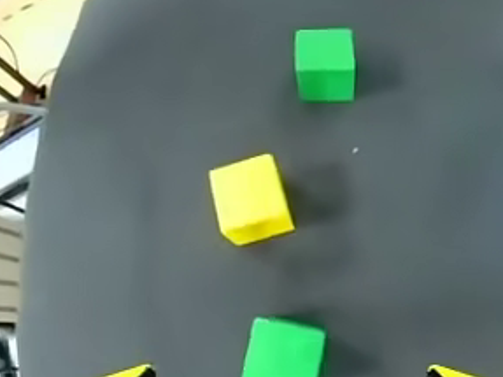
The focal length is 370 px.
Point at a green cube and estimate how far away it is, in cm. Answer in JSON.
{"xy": [286, 349], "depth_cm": 14.3}
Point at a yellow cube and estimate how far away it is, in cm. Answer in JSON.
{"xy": [247, 192], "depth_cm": 15.8}
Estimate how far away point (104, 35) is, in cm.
23.2
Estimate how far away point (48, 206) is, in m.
0.205
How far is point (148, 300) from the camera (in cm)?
18.5
